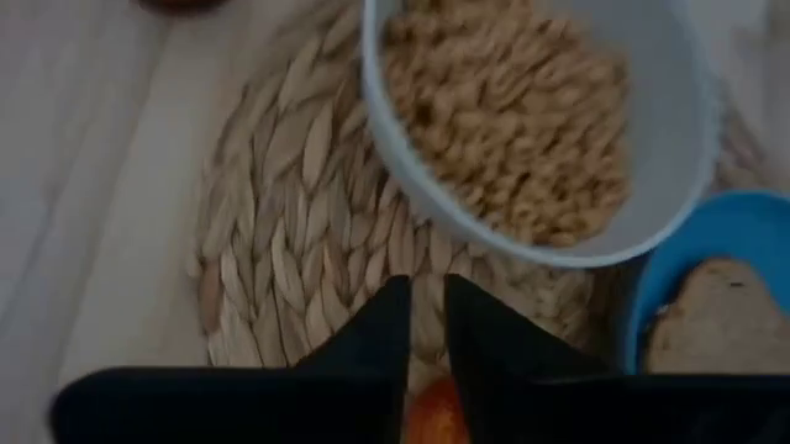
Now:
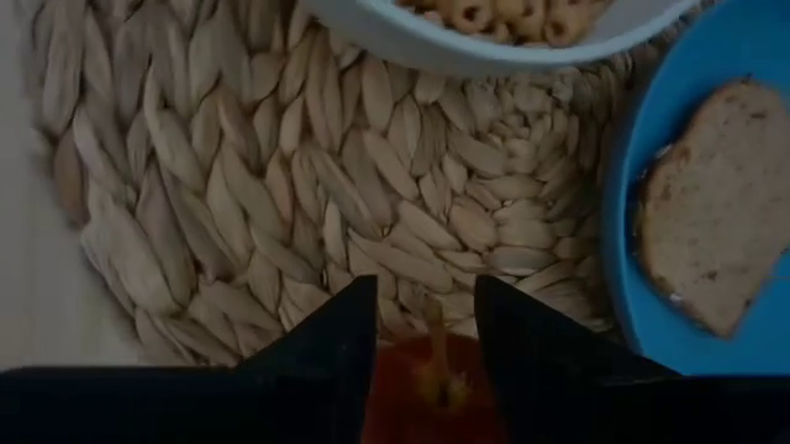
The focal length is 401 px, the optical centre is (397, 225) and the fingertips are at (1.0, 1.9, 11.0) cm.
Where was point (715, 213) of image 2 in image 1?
[710, 364]
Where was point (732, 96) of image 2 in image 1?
[714, 269]
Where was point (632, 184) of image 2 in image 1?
[638, 334]
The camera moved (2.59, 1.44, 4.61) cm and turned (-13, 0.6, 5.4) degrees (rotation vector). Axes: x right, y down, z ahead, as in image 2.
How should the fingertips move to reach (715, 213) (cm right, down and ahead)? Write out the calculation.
Same point in image 1: (710, 364)
Lens distortion: small
With the camera's turn undone = (710, 364) rotated by (13, -0.6, -5.4) degrees = (697, 240)
Parallax in y = 240 − 213 = 27 px
Pixels from centre = 240 − 225 = 15 px
Depth = (focal length × move down − pixels from centre × move ahead) / parallax = (401 × 1.44 − 15 × 4.61) / 27 = (577.44 − 69.15) / 27 = 508.29 / 27 = 18.8 cm
Right of the camera ≈ 15.1 cm
Down from the camera ≈ -0.6 cm
From the fingertips = (right, down, depth) − fingertips = (15.1, -0.6, 18.8) − (1.0, 1.9, 11.0) = (14.1, -2.5, 7.8) cm
Between the fingers? no
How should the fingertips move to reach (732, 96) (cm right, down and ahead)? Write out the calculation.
Same point in image 1: (714, 269)
Lens distortion: small
With the camera's turn undone = (714, 269) rotated by (13, -0.6, -5.4) degrees = (709, 148)
Parallax in y = 148 − 96 = 52 px
Pixels from centre = 148 − 225 = -77 px
Depth = (focal length × move down − pixels from centre × move ahead) / parallax = (401 × 1.44 − (-77) × 4.61) / 52 = (577.44 − (-354.97)) / 52 = 932.41 / 52 = 17.9 cm
Right of the camera ≈ 15.2 cm
Down from the camera ≈ -5.9 cm
From the fingertips = (right, down, depth) − fingertips = (15.2, -5.9, 17.9) − (1.0, 1.9, 11.0) = (14.2, -7.8, 6.9) cm
Between the fingers? no
